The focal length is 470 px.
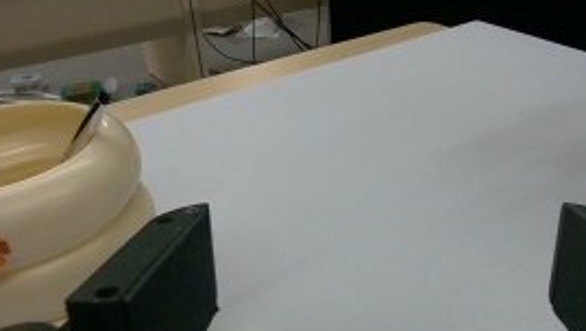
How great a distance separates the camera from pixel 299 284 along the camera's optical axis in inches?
10.53

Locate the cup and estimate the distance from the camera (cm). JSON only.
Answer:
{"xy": [5, 207], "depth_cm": 18.2}

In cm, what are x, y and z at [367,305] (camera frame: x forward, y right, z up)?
(25.1, 4.1, -7.7)

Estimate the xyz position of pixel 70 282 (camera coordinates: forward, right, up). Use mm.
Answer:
(202, -90, -48)

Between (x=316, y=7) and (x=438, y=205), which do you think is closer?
(x=438, y=205)

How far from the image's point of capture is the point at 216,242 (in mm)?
302

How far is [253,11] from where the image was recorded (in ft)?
6.107

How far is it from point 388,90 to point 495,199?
199mm

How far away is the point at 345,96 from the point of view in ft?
1.569

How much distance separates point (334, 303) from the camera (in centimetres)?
25.3

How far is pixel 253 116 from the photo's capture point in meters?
0.447

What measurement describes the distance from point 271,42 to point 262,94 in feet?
5.564

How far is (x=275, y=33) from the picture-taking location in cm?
212.6

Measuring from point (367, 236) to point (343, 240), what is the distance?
0.016 m

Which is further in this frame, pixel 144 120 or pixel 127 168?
pixel 144 120

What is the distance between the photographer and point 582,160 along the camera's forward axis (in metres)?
0.362

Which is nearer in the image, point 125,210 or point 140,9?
point 125,210

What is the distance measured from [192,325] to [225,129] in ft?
1.145
